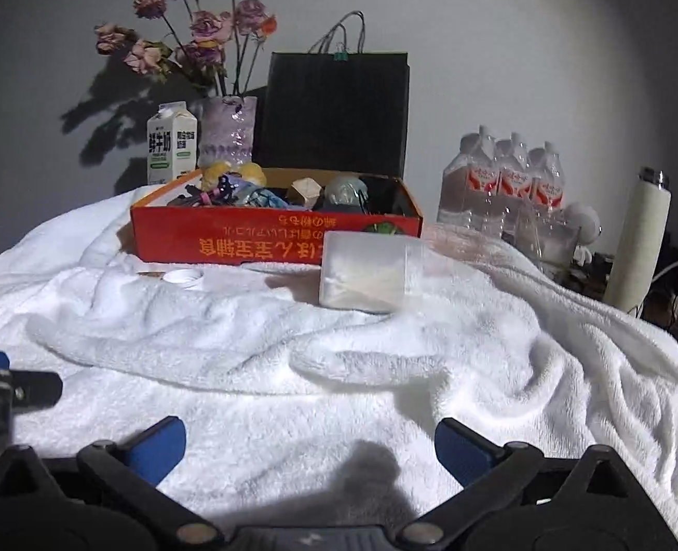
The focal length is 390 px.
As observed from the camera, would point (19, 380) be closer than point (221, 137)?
Yes

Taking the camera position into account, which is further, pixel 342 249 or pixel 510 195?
pixel 510 195

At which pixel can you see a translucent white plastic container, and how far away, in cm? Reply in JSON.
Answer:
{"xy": [365, 271], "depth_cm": 30.7}

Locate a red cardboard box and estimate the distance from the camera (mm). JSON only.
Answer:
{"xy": [274, 243], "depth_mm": 404}

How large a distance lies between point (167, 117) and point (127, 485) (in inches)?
28.12

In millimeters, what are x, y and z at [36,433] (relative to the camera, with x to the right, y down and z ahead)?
(-159, 77, 143)

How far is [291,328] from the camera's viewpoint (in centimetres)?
27.1

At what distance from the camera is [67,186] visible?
0.950 metres

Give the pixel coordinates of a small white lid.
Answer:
[184, 278]

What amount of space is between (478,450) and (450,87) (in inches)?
27.56

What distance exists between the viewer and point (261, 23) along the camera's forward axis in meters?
0.539

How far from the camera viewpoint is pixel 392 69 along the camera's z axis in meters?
0.566

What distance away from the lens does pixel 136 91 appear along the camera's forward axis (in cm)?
80.8

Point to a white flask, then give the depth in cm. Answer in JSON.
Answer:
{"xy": [638, 248], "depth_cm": 38.9}

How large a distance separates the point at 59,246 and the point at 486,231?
2.330 feet

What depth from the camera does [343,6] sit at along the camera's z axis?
63.7 cm

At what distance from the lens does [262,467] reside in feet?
0.505

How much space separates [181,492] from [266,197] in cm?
40.9

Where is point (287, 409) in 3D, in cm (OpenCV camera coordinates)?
(-2.7, 7.1, 19.4)

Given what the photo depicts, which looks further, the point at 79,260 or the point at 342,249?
the point at 79,260

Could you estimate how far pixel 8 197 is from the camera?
1044 millimetres
